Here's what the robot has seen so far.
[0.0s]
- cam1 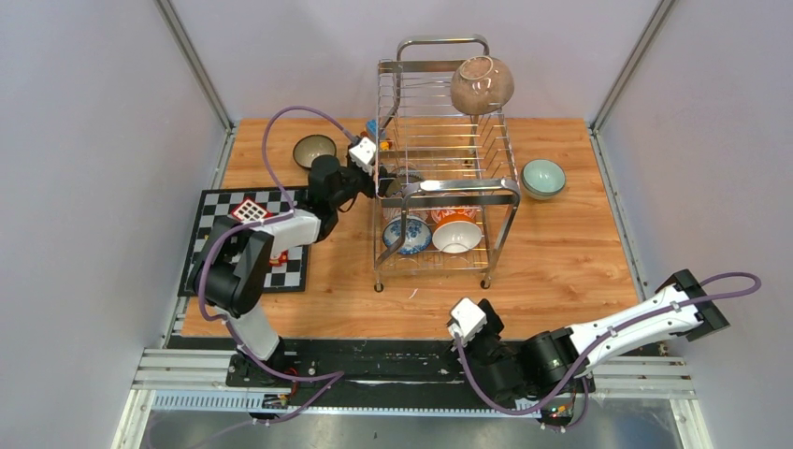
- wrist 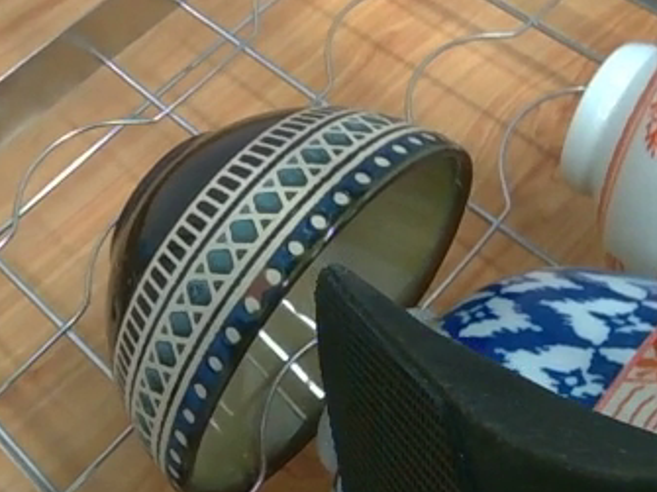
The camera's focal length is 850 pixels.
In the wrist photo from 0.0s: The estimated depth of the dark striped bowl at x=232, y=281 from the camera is 0.176 metres.
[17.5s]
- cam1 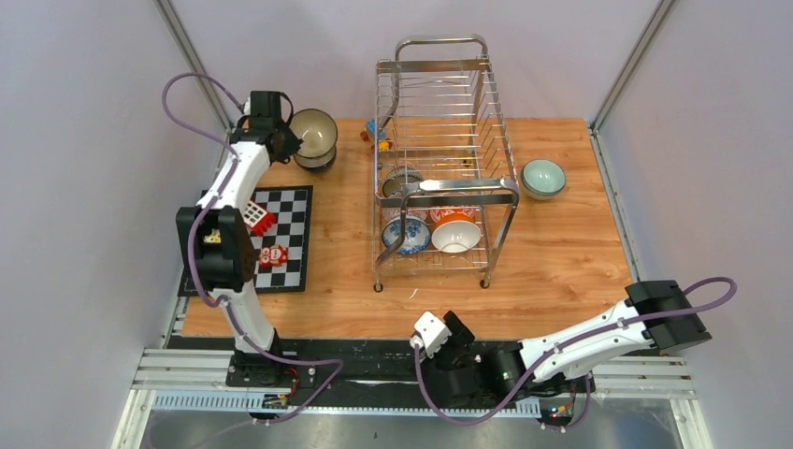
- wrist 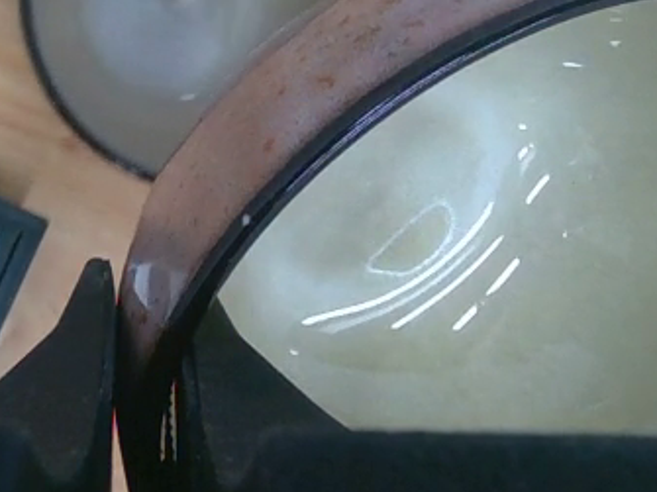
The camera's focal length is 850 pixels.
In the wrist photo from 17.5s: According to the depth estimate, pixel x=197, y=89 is 0.295 metres from the camera.
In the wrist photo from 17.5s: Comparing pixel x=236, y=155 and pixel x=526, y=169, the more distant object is pixel x=526, y=169.
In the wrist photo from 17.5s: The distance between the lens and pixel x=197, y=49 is 0.292 metres.
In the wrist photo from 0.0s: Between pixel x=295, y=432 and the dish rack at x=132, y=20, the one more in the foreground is pixel x=295, y=432.
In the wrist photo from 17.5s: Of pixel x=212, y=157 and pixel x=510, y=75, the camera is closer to pixel x=212, y=157.
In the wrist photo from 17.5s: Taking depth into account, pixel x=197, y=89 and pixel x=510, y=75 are 0.158 metres apart.
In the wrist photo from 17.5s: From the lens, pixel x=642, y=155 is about 0.168 metres away.
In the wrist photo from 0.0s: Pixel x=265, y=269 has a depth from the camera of 0.174 metres.
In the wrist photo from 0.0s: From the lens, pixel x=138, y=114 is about 0.354 metres away.
